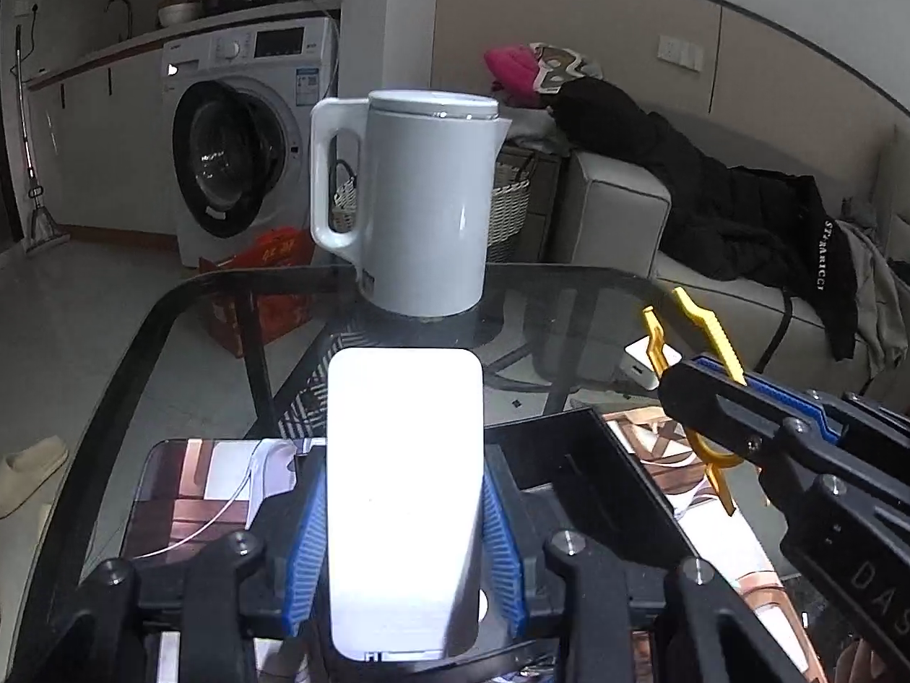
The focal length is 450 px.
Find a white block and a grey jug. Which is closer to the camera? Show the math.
White block: at (404, 483), depth ≈ 9.6 cm
Grey jug: at (426, 201), depth ≈ 40.8 cm
Depths: 9.6 < 40.8
Closer to the camera: white block
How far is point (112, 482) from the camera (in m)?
0.263
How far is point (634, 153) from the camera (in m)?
0.912
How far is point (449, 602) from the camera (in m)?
0.095
